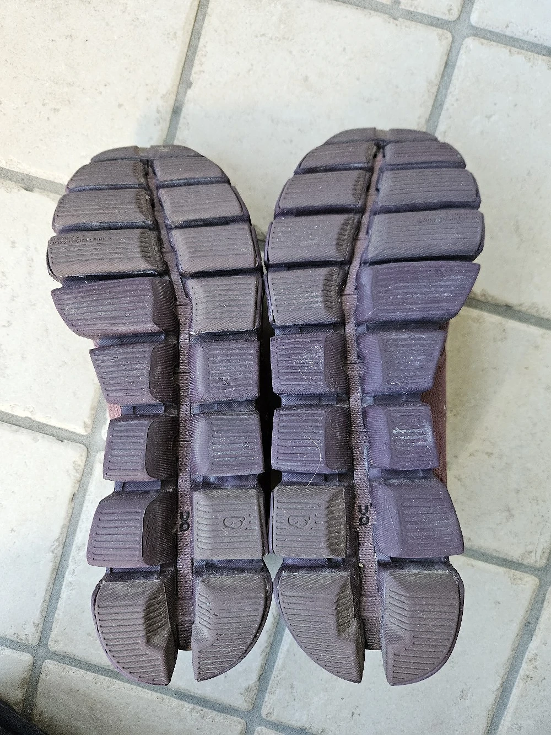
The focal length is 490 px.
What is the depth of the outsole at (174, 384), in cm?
25.9
